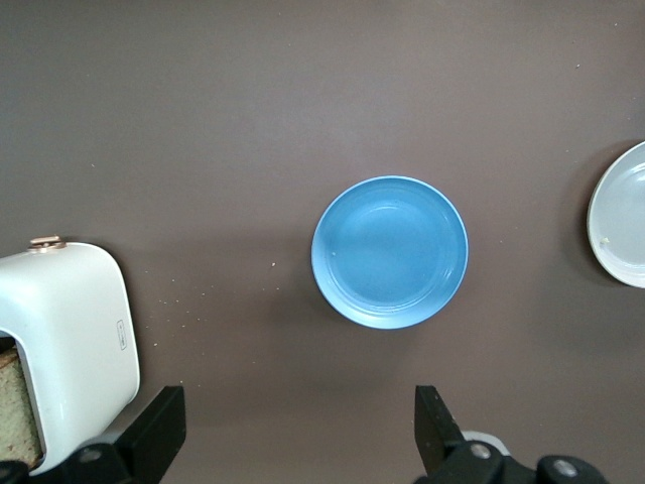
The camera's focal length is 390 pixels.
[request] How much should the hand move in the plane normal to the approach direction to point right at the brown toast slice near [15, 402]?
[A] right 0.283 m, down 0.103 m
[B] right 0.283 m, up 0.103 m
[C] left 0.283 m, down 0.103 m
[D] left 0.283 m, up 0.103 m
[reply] [C] left 0.283 m, down 0.103 m
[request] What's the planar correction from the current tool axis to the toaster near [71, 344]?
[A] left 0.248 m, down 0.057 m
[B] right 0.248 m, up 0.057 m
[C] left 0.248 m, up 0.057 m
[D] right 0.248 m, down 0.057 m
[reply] [A] left 0.248 m, down 0.057 m
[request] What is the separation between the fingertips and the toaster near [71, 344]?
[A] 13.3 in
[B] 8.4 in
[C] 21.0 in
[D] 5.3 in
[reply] [A] 13.3 in
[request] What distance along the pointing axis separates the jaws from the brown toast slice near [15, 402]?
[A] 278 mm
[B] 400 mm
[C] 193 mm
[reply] [C] 193 mm
